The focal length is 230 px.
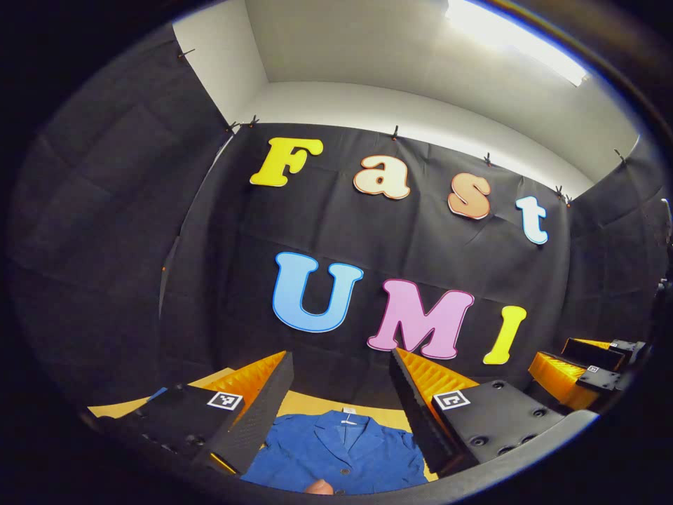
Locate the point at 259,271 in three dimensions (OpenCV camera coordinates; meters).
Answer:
(-0.306, 0.082, 0.845)

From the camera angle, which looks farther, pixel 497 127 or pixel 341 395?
pixel 497 127

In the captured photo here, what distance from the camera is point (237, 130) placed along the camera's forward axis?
1.027 meters

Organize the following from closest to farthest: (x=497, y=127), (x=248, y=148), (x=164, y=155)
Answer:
(x=164, y=155) → (x=248, y=148) → (x=497, y=127)

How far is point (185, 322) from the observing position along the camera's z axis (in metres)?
0.781

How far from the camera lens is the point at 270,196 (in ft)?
2.965

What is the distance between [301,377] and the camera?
757 millimetres

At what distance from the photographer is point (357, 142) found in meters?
0.953

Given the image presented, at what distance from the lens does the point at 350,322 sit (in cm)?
78.5

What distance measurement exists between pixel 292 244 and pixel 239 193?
0.389 metres

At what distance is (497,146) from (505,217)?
136.1 cm

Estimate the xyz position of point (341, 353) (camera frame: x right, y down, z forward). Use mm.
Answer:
(18, 428, 764)

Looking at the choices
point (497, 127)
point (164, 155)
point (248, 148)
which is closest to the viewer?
point (164, 155)

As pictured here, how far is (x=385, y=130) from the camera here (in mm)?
993

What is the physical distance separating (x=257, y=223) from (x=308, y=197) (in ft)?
0.801

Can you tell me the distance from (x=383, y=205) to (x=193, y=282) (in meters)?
0.886

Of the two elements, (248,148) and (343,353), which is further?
(248,148)

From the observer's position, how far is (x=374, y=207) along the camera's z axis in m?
0.870

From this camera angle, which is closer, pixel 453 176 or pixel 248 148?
pixel 453 176

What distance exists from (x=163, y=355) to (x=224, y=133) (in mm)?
1308

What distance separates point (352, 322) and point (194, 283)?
2.261ft

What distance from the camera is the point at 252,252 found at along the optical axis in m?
0.861

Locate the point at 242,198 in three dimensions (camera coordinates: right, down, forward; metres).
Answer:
(-0.418, -0.273, 0.917)
